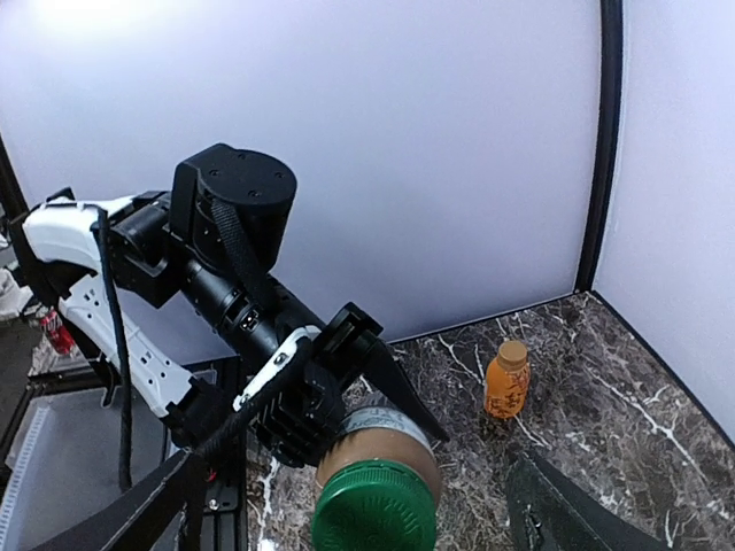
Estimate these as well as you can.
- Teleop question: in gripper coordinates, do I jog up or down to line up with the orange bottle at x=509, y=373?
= down
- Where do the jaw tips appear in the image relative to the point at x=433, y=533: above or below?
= above
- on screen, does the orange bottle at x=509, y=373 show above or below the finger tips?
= above
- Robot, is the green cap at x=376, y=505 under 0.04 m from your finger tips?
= yes
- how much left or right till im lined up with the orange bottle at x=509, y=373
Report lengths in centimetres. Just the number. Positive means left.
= -19.9
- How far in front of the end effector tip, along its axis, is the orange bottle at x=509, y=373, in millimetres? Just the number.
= 319
